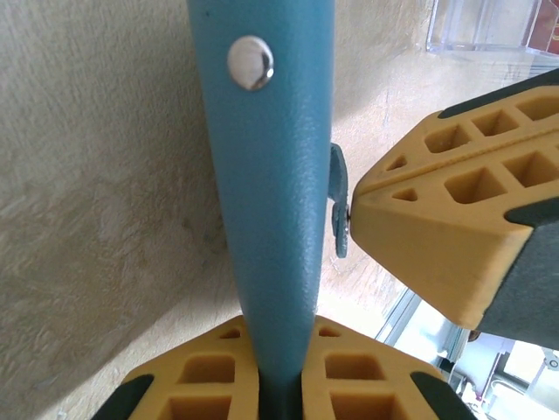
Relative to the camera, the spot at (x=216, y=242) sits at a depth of 10.7 centimeters.
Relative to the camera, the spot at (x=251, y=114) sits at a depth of 4.6 centimeters.
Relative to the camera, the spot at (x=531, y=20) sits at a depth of 22.5 centimeters.
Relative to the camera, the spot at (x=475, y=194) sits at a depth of 8.3 centimeters.
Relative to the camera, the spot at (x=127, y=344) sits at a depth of 9.2 centimeters.
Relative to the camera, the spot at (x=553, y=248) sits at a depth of 6.6 centimeters.
